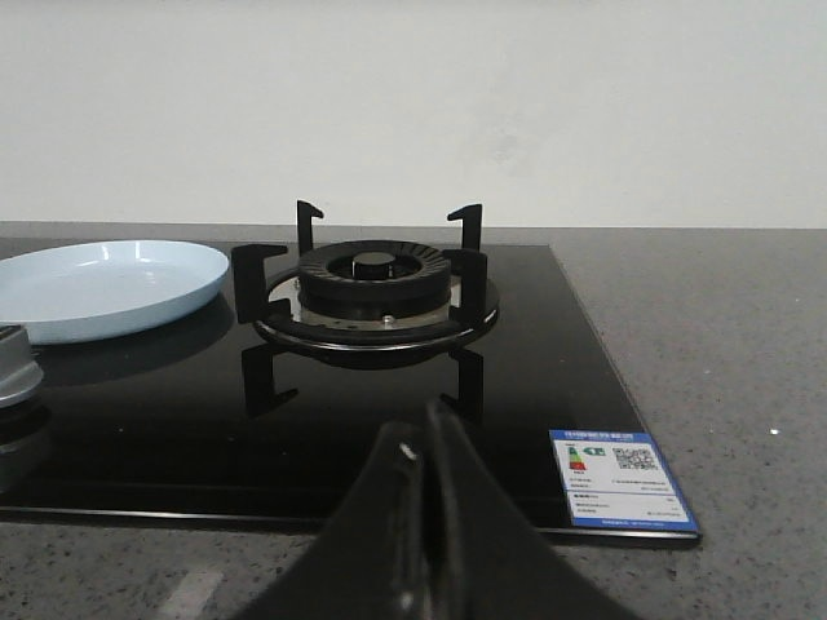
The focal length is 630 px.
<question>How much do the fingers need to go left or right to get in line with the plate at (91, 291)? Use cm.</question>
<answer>24.8 centimetres left to line up with the plate at (91, 291).</answer>
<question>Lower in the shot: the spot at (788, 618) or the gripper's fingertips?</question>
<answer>In the shot, the spot at (788, 618) appears lower than the gripper's fingertips.</answer>
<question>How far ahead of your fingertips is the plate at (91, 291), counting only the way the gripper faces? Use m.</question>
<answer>It's 0.358 metres.</answer>
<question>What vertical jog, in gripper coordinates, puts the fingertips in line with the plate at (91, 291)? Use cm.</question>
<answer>The TCP, moving up or down in gripper coordinates to center on the plate at (91, 291), needs to go 9.7 centimetres down.</answer>
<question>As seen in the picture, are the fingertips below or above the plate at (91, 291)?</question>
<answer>The fingertips appear below the plate at (91, 291) in the picture.</answer>
